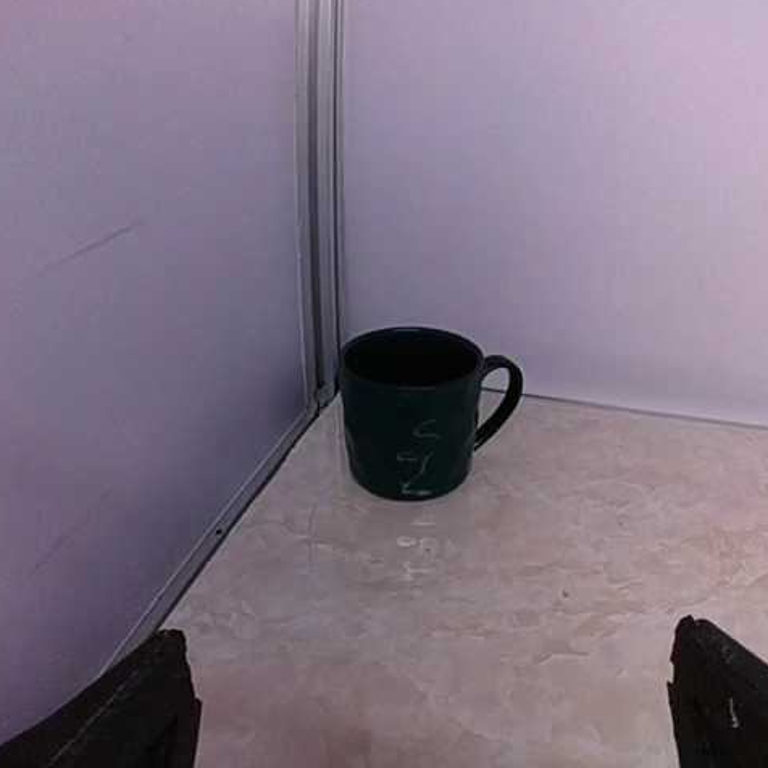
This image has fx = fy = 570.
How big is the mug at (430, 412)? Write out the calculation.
True span ≈ 11.1 cm
Opposite edges: (430, 328), (430, 499)
Span in pixels = 499 − 328 = 171 px
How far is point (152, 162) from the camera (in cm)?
27.3
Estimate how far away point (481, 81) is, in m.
0.406
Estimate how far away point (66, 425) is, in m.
0.240
